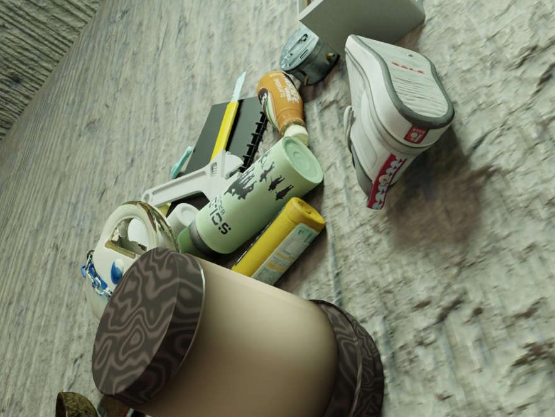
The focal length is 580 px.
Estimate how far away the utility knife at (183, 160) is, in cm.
107.1
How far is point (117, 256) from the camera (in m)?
0.810
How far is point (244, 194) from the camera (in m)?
0.753
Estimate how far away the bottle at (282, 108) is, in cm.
83.7
